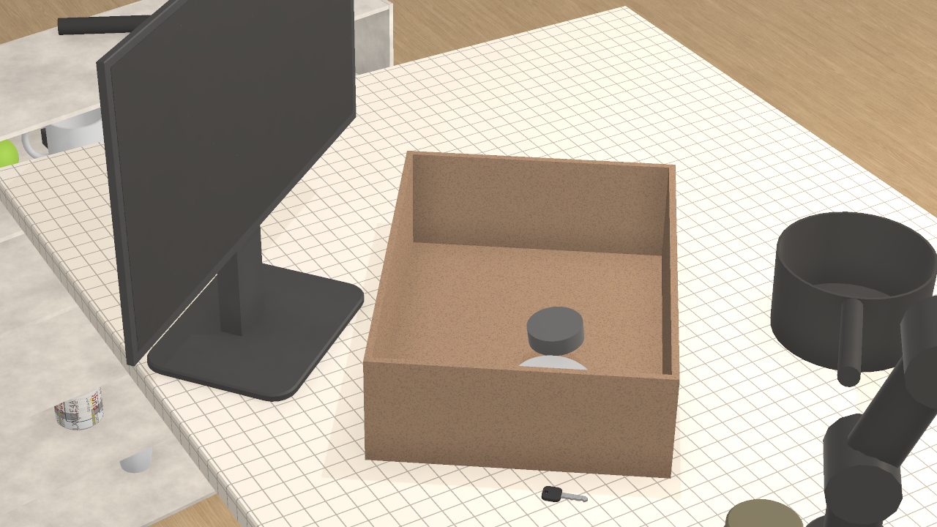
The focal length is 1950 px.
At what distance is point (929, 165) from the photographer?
406.2 centimetres

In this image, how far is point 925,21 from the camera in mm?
4624

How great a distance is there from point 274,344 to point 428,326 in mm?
168

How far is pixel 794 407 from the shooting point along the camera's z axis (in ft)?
6.57

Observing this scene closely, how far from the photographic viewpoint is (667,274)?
6.753 feet

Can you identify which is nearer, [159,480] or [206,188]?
[206,188]

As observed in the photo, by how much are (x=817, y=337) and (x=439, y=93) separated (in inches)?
28.10

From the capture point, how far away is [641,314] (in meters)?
2.13

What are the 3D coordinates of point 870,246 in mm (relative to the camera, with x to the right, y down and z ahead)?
(443, -19, 2152)

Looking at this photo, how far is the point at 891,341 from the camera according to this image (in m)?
2.04

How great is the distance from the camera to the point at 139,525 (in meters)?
3.08

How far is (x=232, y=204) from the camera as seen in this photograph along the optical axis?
6.414 feet

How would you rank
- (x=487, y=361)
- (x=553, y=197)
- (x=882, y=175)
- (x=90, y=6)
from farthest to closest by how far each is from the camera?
(x=90, y=6), (x=882, y=175), (x=553, y=197), (x=487, y=361)

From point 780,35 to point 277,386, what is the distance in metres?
2.79

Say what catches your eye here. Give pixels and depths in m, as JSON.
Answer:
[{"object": "key", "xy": [558, 495], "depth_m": 1.875}, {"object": "pot", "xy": [853, 270], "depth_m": 2.174}]

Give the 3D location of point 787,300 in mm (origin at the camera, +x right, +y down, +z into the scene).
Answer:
(336, 39, 2058)

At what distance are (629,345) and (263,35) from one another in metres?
0.51

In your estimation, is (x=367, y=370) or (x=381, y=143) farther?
(x=381, y=143)
